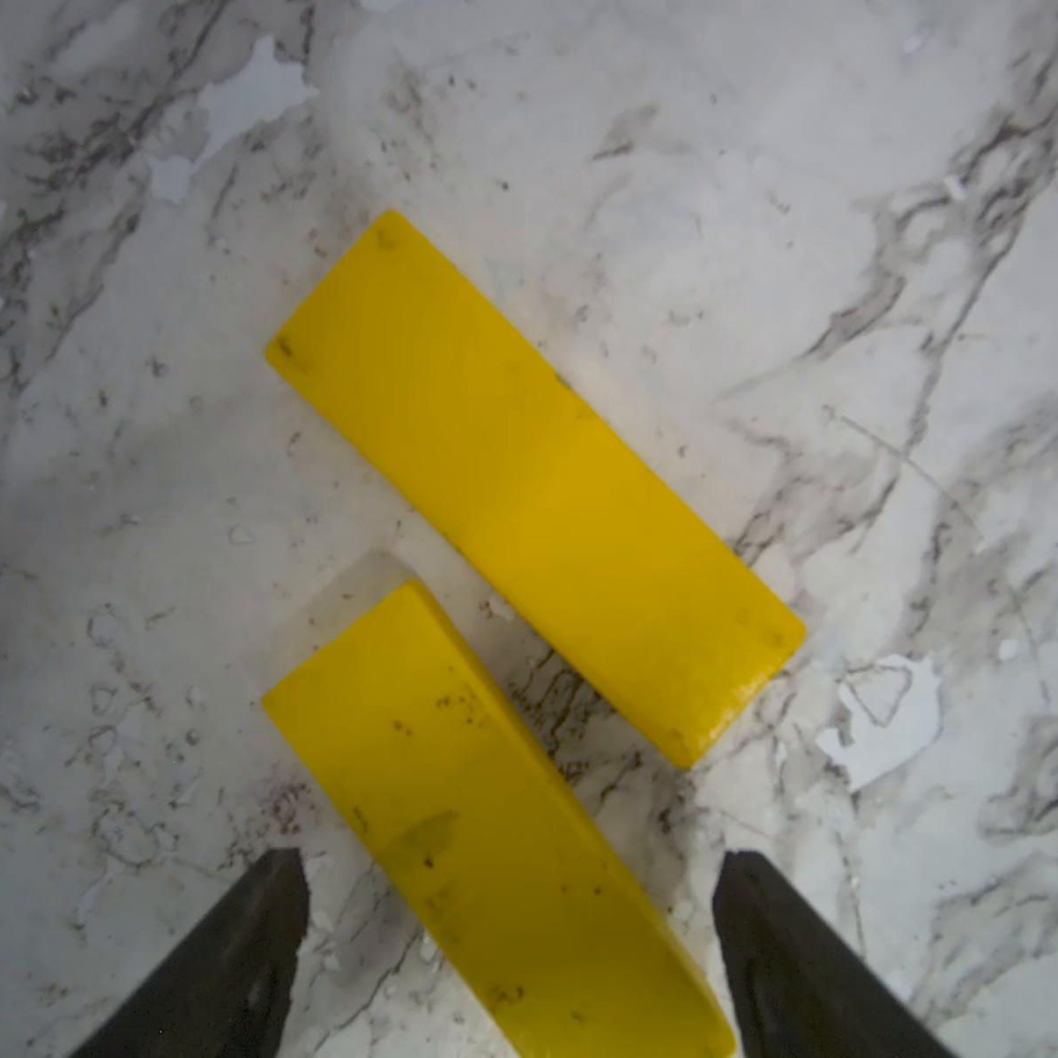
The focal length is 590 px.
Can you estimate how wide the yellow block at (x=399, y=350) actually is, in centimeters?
Around 2.9 centimeters, I'd say.
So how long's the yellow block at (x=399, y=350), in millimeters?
Roughly 90 millimeters.
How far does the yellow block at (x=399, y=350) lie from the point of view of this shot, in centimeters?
It's 9.1 centimeters away.
